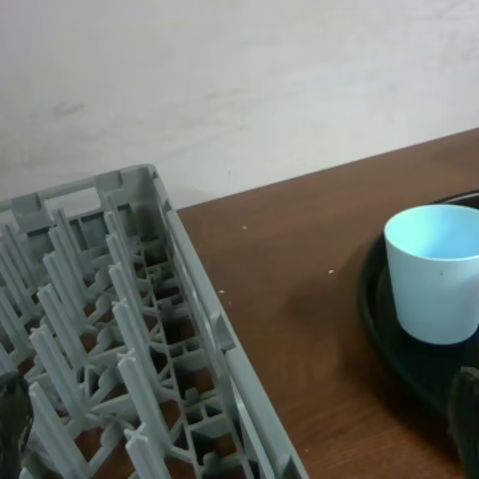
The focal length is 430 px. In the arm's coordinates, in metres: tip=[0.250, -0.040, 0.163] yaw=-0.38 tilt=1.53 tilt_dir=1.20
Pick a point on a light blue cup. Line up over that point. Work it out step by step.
Light blue cup: pixel (445, 238)
Where the gripper would land: below the picture
Gap right in the picture ≈ 0.136 m
Gap up in the picture ≈ 0.220 m
Picture right, in the arm's axes = (cos(yaw), sin(yaw)) = (cos(-0.38), sin(-0.38)) = (0.929, -0.371)
Picture up, in the arm's axes = (-sin(yaw), cos(yaw)) = (0.371, 0.929)
Move = gap right × picture right + gap up × picture up = 0.136 × (0.929, -0.371) + 0.220 × (0.371, 0.929) = (0.208, 0.154) m
Target = tip + move = (0.250, -0.040) + (0.208, 0.154) = (0.458, 0.114) m
Distance to move = √(0.208² + 0.154²) = 0.259 m
Already lined up (within 0.02 m)? 0.259 ≥ 0.02, so no
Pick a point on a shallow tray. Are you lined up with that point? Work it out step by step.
Shallow tray: pixel (426, 365)
Where the gripper would land: below the picture
Gap right in the picture ≈ 0.102 m
Gap up in the picture ≈ 0.159 m
Picture right, in the arm's axes = (cos(yaw), sin(yaw)) = (cos(-0.38), sin(-0.38)) = (0.929, -0.371)
Picture up, in the arm's axes = (-sin(yaw), cos(yaw)) = (0.371, 0.929)
Move = gap right × picture right + gap up × picture up = 0.102 × (0.929, -0.371) + 0.159 × (0.371, 0.929) = (0.154, 0.110) m
Target = tip + move = (0.250, -0.040) + (0.154, 0.110) = (0.404, 0.070) m
Distance to move = √(0.154² + 0.110²) = 0.189 m
Lined up (within 0.02 m)? 0.189 ≥ 0.02, so no
